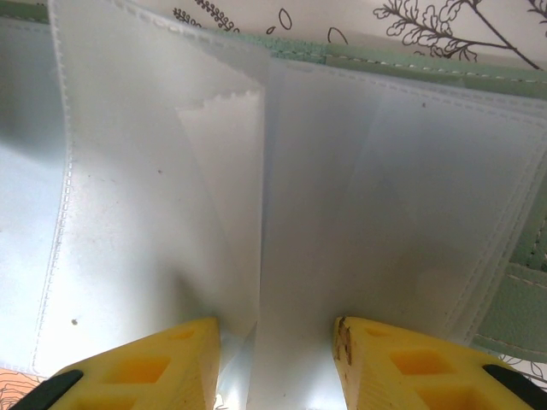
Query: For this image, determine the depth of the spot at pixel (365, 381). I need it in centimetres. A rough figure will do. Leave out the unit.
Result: 7
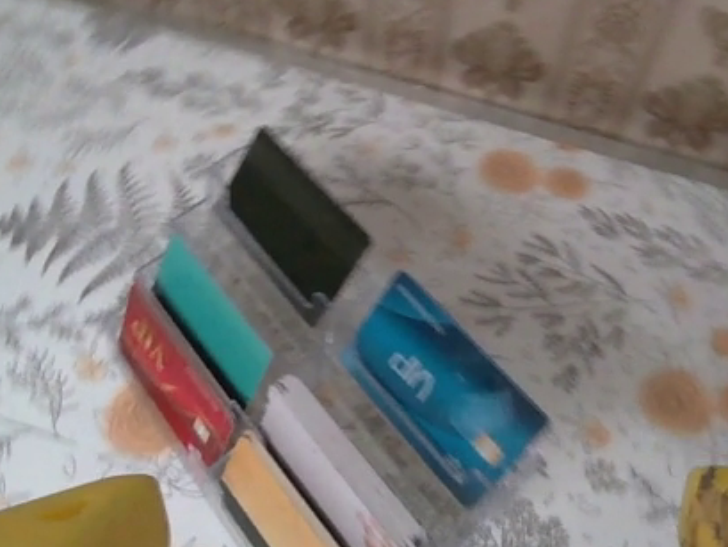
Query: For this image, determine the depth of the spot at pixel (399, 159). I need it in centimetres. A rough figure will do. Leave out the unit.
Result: 47
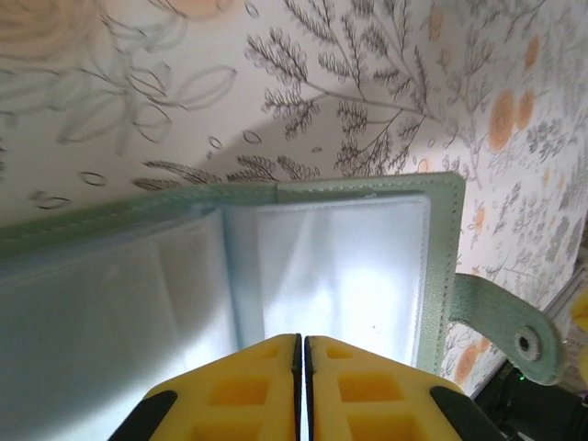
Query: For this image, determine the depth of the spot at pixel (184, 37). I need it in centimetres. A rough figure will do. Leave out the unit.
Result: 9
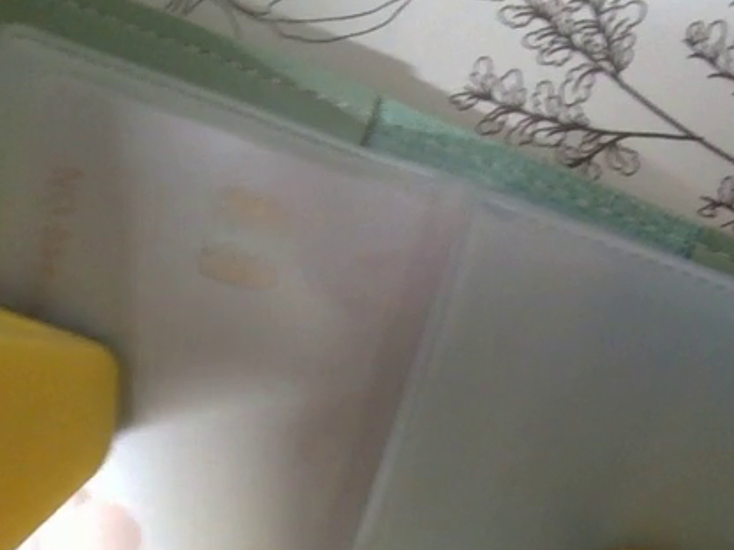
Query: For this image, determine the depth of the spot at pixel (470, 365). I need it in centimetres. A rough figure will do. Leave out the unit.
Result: 9
